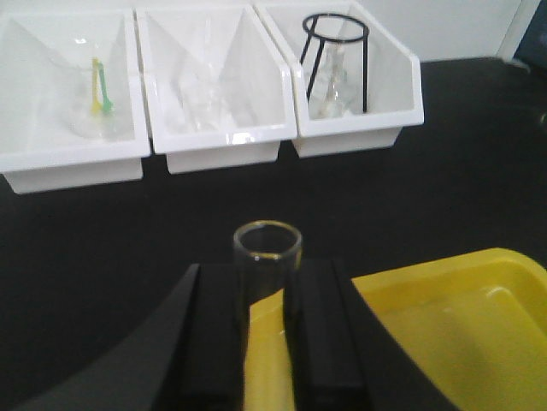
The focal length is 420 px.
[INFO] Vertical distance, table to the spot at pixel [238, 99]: 16 millimeters
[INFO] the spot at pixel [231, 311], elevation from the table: 250 millimeters
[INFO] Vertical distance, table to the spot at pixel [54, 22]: 101 millimeters
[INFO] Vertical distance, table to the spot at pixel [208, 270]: 242 millimeters
